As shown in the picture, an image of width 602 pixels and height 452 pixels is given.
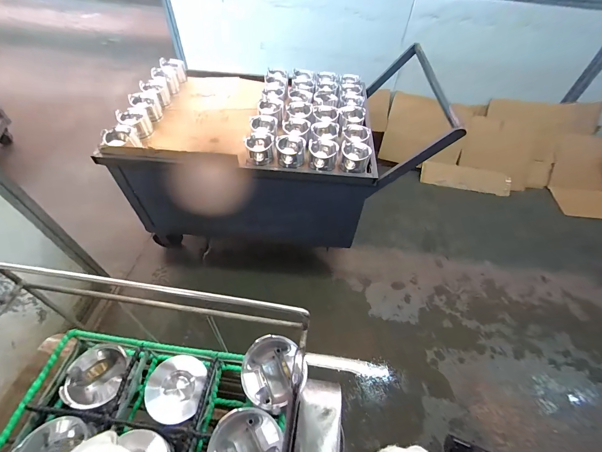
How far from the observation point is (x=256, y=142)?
1.135 metres

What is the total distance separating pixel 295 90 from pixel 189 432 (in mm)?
1319

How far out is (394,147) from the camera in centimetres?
203.8

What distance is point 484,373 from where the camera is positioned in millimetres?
1295

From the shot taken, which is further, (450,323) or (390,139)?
(390,139)

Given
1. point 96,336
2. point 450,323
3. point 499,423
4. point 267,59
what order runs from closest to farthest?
point 96,336 → point 499,423 → point 450,323 → point 267,59

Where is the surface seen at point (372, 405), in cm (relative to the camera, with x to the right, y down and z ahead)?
(30.3, 76.0, 120.8)

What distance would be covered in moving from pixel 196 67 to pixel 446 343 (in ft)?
7.735

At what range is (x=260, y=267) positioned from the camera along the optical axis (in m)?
1.532

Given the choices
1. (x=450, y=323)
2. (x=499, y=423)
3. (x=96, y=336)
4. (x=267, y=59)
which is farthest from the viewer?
(x=267, y=59)

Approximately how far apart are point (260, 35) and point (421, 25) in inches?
40.01

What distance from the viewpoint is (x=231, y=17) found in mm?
1852

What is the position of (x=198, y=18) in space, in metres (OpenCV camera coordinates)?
(-0.664, -1.340, 1.850)

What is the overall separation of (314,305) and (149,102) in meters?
1.223

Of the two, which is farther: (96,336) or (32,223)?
(32,223)

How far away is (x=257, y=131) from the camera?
1.130 meters

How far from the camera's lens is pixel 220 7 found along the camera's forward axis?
1791 millimetres

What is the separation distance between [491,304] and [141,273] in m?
1.888

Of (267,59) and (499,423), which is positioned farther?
(267,59)

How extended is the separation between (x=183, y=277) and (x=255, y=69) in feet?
5.087

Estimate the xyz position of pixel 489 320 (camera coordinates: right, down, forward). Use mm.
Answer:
(1010, 507, 1530)

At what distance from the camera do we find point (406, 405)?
3.999 feet

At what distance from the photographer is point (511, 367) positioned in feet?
4.339
